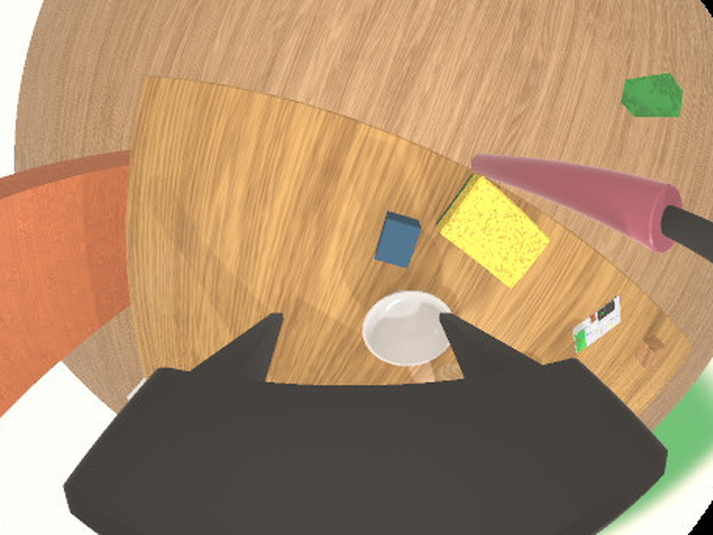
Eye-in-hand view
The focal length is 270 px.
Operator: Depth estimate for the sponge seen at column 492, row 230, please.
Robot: 21.4 centimetres.
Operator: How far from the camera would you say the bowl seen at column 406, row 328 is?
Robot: 29.4 centimetres.
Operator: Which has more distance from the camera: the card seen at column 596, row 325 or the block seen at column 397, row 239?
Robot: The card.
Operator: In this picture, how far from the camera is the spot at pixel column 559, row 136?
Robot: 84.5 centimetres.
